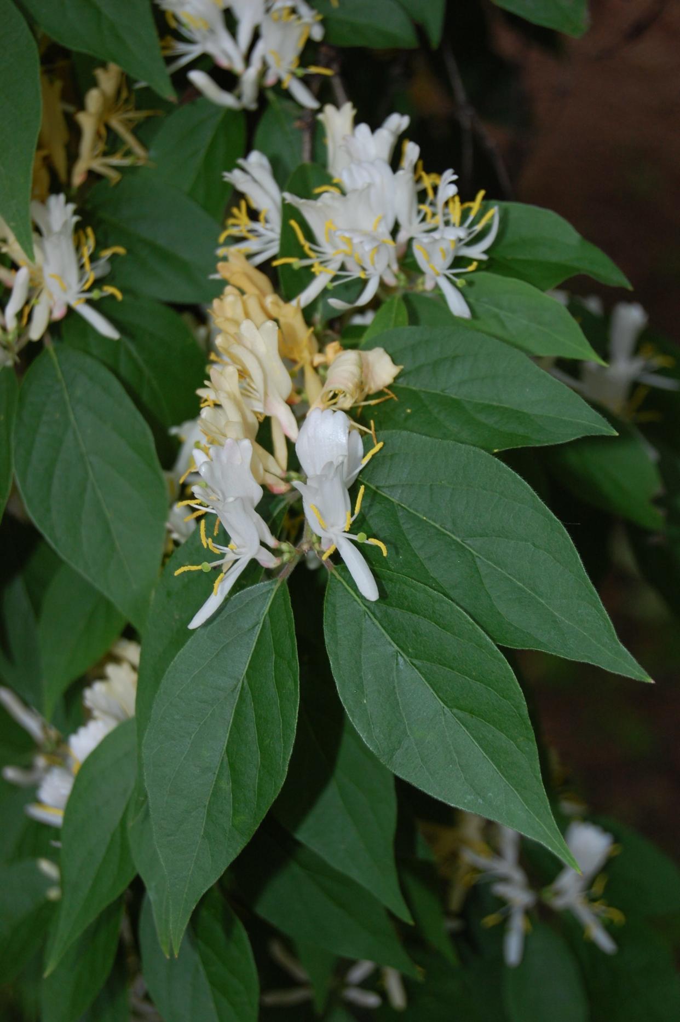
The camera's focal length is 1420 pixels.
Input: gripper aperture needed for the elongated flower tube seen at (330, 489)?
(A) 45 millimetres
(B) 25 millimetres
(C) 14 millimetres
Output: (C) 14 millimetres
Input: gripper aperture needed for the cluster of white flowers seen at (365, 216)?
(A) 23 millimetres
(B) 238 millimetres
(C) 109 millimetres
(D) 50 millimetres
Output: (D) 50 millimetres
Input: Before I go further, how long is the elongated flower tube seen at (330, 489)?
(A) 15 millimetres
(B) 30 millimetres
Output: (B) 30 millimetres
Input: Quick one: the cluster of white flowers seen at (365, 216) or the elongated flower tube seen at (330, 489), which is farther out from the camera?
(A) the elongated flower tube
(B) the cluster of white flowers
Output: (B) the cluster of white flowers
